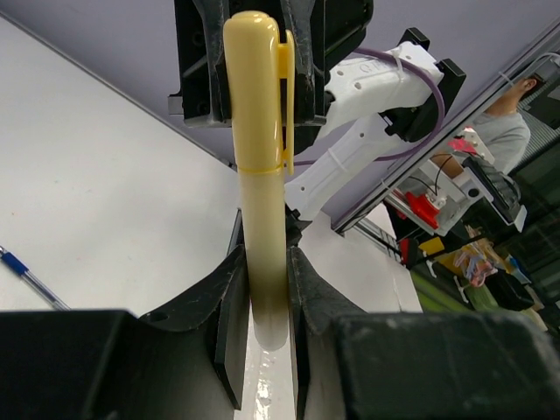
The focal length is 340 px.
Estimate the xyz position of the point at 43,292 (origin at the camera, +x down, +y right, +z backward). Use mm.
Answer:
(87, -267, -377)

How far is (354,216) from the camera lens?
0.913m

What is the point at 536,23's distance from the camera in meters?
0.641

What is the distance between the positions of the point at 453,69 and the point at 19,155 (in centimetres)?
57.3

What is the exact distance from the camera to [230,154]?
844 mm

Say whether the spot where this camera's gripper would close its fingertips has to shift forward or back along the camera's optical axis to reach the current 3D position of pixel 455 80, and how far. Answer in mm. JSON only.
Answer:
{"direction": "forward", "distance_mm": 238}

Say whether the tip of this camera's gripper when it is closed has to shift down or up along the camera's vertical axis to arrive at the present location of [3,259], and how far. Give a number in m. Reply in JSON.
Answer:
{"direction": "down", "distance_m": 0.033}

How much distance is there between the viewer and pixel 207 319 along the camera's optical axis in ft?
0.233

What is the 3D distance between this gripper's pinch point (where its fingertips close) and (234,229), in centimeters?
52.6

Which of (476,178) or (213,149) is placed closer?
(476,178)

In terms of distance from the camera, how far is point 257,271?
0.368ft

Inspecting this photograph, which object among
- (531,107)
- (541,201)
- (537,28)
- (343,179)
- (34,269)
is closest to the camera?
(34,269)

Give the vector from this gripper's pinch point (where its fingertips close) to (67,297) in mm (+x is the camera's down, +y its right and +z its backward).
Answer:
(79, -244, -245)

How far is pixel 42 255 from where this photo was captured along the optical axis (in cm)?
40.6

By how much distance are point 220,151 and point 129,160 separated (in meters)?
0.268

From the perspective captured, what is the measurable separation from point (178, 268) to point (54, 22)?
1.920 feet

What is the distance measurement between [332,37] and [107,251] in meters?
0.394

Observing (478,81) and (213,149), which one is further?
(213,149)

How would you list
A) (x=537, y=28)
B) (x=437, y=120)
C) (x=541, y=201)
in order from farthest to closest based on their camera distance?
1. (x=541, y=201)
2. (x=537, y=28)
3. (x=437, y=120)

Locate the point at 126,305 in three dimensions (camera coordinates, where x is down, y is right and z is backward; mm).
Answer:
(115, -199, -433)

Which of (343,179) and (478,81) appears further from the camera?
(478,81)

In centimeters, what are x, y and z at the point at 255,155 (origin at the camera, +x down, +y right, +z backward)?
(-1.6, -0.7, -9.3)

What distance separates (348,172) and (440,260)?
3.575 meters

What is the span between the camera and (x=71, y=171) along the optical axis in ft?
1.671

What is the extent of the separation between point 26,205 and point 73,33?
18.22 inches

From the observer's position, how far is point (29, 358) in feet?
0.104

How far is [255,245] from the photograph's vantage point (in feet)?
0.354
